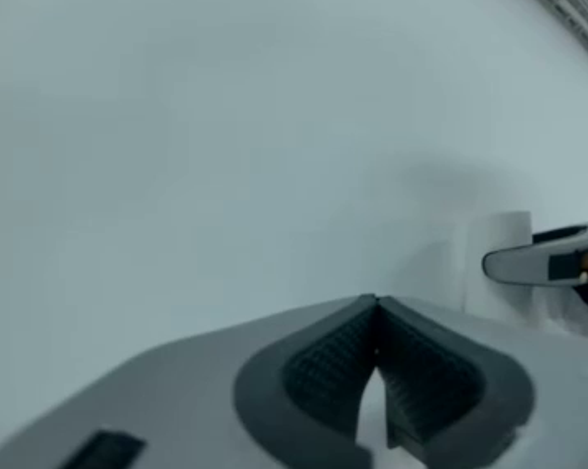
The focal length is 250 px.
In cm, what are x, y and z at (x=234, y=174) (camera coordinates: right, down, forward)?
(-5.1, -4.8, 21.0)

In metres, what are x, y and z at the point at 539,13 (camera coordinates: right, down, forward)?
(1.021, -0.956, 0.436)

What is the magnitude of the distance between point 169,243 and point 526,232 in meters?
0.300

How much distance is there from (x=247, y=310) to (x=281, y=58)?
0.794 feet

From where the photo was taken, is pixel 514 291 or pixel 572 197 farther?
pixel 572 197

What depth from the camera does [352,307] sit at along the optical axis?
3.97 inches

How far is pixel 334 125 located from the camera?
0.744 feet

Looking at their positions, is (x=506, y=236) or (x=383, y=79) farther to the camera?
(x=383, y=79)

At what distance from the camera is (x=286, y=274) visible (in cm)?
20.9

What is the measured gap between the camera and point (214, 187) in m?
0.208

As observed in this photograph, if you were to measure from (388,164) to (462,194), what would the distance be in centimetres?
10.5

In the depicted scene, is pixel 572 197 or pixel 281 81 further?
pixel 572 197

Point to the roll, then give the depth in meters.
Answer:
(513, 241), 0.161 meters

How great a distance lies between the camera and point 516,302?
161 millimetres

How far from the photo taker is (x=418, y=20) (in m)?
0.269

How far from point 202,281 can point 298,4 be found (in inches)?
12.91

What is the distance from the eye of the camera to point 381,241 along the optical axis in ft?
0.727

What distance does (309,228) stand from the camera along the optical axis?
215mm
